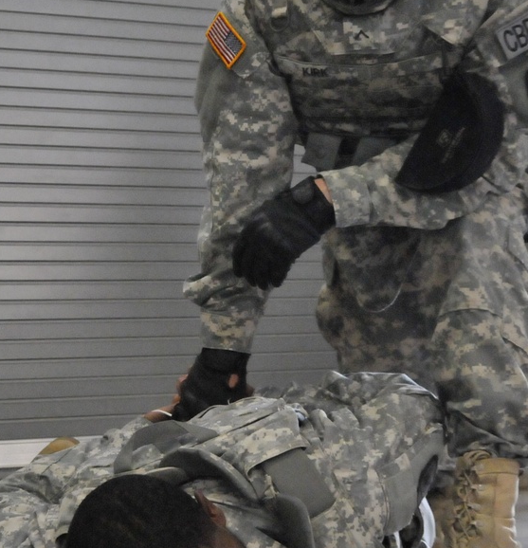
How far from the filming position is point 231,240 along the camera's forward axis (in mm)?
1987

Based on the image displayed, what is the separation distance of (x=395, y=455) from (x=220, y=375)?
1.36 feet

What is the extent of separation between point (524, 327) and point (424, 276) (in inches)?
11.0

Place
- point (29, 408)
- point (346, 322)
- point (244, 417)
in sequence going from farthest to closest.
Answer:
1. point (29, 408)
2. point (346, 322)
3. point (244, 417)

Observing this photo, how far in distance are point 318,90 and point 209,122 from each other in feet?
0.72

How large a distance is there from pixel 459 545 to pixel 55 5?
116 inches

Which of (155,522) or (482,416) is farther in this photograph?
(482,416)

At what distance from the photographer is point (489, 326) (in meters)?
1.78

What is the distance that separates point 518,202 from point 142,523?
98cm

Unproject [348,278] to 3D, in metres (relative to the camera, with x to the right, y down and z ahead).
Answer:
(0.16, 0.01, 2.16)

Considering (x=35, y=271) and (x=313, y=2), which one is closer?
(x=313, y=2)

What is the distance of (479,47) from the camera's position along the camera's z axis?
1.88 m

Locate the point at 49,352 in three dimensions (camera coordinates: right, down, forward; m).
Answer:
(-0.75, 0.27, 3.95)

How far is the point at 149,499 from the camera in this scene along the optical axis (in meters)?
1.37

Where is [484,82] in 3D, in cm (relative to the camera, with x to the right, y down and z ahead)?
(36, -31, 183)

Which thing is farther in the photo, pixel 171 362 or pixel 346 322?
pixel 171 362

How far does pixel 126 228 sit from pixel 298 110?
2082 mm

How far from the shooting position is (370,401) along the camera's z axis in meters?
1.74

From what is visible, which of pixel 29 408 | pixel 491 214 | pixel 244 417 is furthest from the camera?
pixel 29 408

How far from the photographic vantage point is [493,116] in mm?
1809

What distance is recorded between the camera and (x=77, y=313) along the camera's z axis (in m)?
4.01

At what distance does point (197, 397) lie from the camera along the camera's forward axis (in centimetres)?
194

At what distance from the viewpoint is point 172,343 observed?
4.12m
